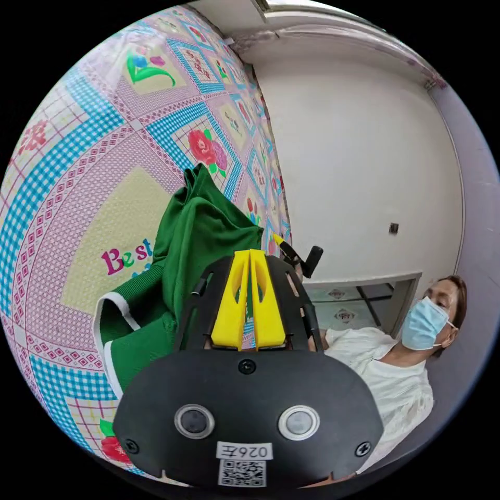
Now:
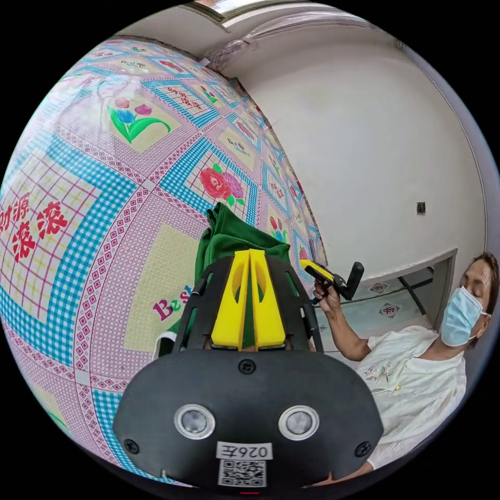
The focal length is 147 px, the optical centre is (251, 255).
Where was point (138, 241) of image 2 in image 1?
[105, 176]
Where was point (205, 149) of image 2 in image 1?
[201, 113]
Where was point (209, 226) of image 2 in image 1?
[186, 185]
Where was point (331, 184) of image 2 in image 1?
[312, 186]
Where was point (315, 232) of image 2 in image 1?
[287, 228]
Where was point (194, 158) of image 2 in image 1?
[188, 116]
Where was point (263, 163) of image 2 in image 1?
[252, 147]
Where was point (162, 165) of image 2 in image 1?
[155, 112]
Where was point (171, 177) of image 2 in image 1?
[160, 125]
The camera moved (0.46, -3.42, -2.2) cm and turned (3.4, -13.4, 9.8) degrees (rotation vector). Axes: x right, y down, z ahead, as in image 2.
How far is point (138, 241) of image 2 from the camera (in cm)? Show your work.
In image 1: (105, 176)
Lens distortion: too large to triangulate
Depth by eye ~ 15.4 cm
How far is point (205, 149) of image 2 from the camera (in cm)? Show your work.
In image 1: (201, 113)
Lens distortion: too large to triangulate
Depth by eye ~ 30.9 cm
